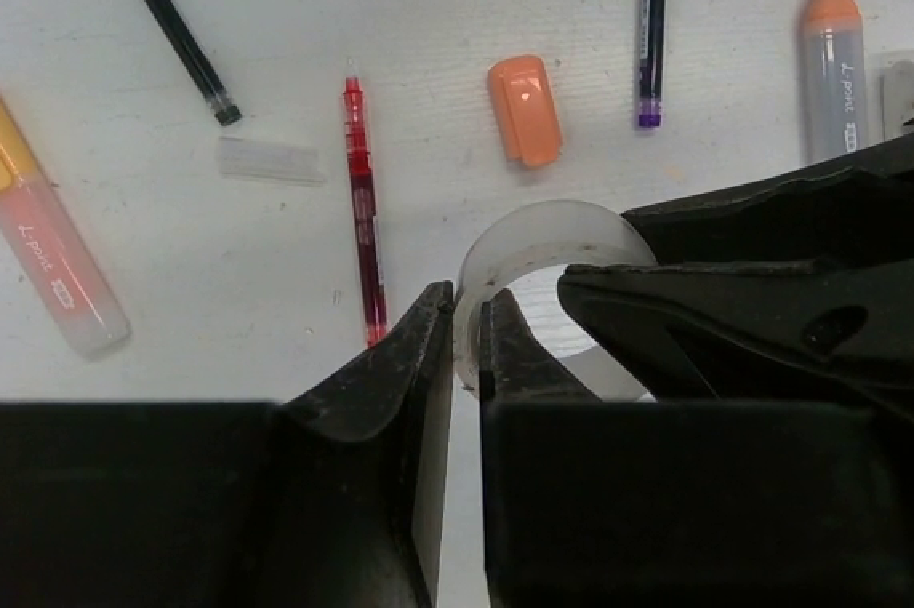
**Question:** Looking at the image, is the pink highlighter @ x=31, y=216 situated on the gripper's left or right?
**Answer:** Left.

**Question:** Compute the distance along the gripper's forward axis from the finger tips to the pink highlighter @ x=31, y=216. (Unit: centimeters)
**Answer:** Roughly 7.9cm.

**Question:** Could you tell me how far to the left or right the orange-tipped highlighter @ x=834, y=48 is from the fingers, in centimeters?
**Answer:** 14.8cm to the right.

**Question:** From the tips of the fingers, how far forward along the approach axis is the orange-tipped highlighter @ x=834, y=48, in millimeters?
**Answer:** Roughly 145mm.

